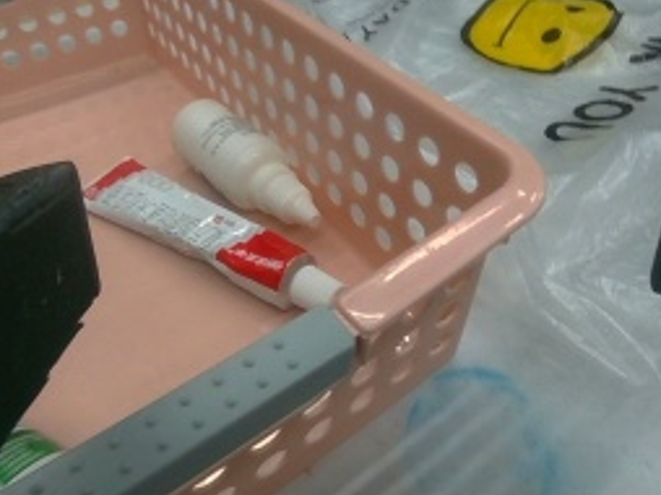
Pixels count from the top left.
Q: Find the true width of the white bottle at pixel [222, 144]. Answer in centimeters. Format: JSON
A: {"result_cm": 2.7}
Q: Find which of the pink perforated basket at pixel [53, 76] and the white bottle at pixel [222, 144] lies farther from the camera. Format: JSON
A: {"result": "pink perforated basket"}
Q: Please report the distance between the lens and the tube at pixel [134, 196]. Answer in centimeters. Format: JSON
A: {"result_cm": 23.4}
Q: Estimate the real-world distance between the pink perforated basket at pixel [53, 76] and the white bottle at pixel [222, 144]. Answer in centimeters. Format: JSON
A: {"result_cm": 14.8}
